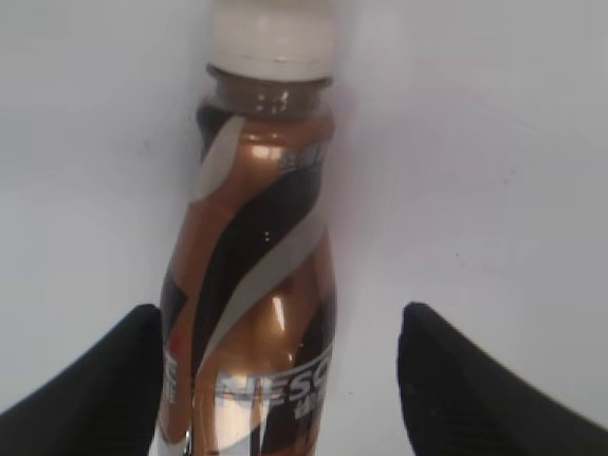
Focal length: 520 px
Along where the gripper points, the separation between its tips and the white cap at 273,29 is 2.6 centimeters.
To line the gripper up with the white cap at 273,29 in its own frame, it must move 6.8 centimeters up.
